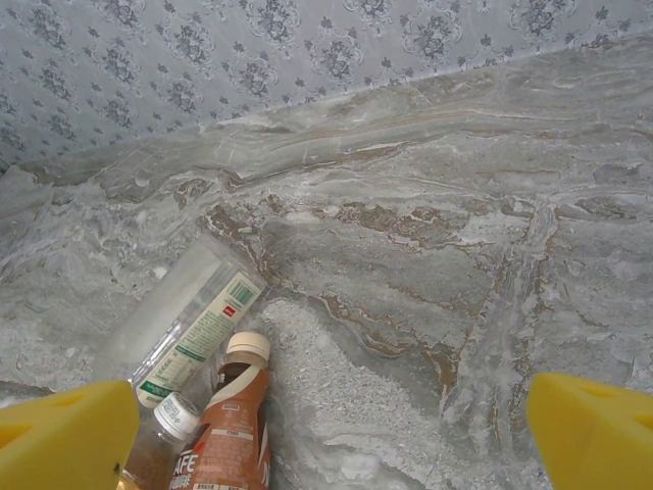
> Teleop here — fingers closer to the white cap at (178, 415) or the brown bottle at (228, 451)?
Nearer: the brown bottle
> Along the direction of approach, how far does the label at (196, 346) lie ahead of the tips? Round it.
About 0.18 m along the axis.
> Where's the label at (196, 346) relative to the claw, left or right?
The answer is left.
